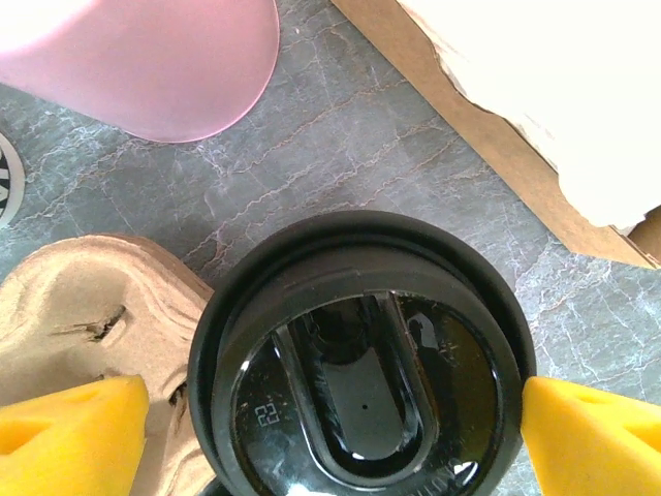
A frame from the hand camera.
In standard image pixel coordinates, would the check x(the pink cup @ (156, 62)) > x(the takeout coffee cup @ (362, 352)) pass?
no
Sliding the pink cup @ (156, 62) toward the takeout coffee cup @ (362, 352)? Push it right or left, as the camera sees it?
right
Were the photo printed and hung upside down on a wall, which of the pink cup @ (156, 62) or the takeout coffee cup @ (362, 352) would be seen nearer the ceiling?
the takeout coffee cup
